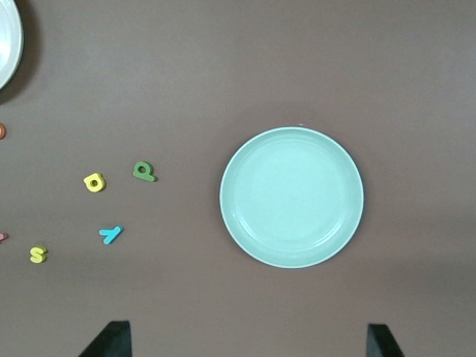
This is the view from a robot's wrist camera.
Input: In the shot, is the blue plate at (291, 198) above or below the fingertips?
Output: above
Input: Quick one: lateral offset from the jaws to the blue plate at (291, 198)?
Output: right by 3.2 cm
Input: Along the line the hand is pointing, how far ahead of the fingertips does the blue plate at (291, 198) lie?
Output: 41.2 cm
